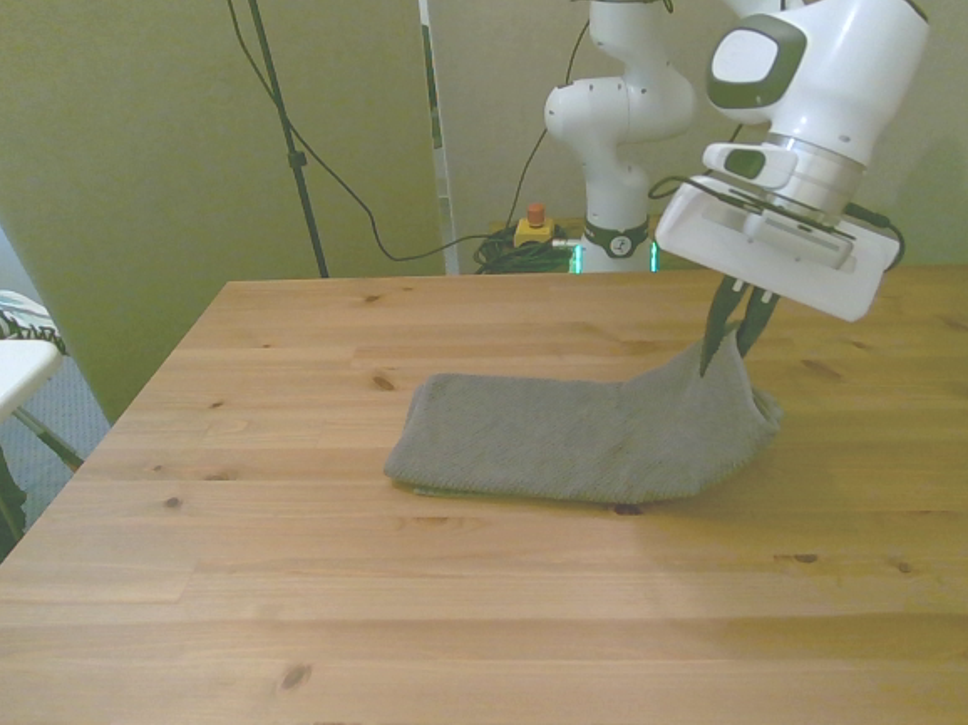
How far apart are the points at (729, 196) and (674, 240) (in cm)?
5.9
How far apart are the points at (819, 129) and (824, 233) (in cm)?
9.1
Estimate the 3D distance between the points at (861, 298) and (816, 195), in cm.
10.9
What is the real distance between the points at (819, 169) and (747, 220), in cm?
7.1
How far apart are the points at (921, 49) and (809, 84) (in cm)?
8.5
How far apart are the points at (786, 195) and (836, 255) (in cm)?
7.9
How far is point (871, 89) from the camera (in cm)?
51.5
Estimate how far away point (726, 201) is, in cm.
57.9
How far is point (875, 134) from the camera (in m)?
0.539
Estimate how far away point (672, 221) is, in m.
0.586
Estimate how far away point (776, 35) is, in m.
0.553
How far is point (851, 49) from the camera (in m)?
0.515
